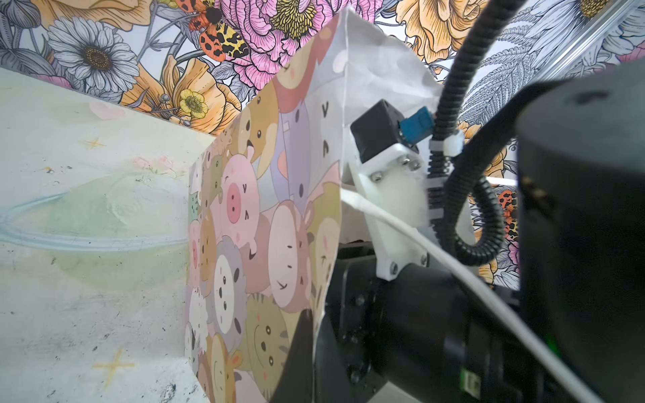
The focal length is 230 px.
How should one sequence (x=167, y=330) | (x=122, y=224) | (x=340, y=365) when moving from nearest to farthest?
(x=340, y=365)
(x=167, y=330)
(x=122, y=224)

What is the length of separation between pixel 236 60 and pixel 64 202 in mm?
362

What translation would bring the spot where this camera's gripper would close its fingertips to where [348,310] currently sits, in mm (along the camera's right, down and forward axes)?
(15, -2, 7)

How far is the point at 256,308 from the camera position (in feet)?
0.441

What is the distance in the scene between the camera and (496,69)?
0.628 meters

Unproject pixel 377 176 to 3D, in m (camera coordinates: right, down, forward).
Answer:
(0.035, -0.010, 0.129)

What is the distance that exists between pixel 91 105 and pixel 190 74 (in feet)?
0.581

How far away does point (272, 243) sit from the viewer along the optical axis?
0.411 ft

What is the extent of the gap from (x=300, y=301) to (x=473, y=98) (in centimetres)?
80.6

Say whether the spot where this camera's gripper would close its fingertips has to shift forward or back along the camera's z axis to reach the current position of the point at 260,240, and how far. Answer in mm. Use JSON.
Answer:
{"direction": "forward", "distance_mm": 41}

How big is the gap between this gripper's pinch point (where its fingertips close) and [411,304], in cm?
4.4

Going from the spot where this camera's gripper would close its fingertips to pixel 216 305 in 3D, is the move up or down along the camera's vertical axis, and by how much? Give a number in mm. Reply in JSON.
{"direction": "down", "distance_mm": 34}

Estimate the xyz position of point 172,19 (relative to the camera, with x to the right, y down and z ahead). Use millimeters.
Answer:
(-256, -295, 405)

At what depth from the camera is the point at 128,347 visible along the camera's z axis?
22.9cm

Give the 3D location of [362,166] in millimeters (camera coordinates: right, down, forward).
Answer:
(27, -15, 130)

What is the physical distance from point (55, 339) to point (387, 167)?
1.062ft

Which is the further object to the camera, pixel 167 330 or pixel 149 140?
pixel 149 140

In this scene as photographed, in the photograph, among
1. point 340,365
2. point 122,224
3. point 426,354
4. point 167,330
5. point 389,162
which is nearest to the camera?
point 340,365

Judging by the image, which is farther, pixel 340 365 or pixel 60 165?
pixel 60 165

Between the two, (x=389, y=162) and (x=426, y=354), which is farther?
(x=389, y=162)

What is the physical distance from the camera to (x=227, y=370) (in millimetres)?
163

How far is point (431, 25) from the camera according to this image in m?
0.508

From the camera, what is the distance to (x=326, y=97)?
0.097 m

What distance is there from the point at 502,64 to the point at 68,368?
97.6cm

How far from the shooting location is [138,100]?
475 mm

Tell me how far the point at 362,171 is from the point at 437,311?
2.84 inches

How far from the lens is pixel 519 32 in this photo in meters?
0.577
